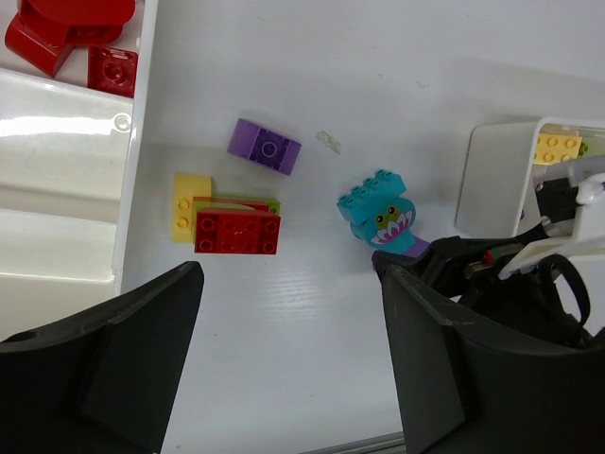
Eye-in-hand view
Moving the yellow brick @ (190, 186) which way, right or left, would make it more off-centre in the picture?
(1) right
(2) left
Answer: 2
Ignoring the half of the frame that the yellow brick @ (190, 186) is in, which half remains to look at, right or left?
(1) left
(2) right
Answer: 2
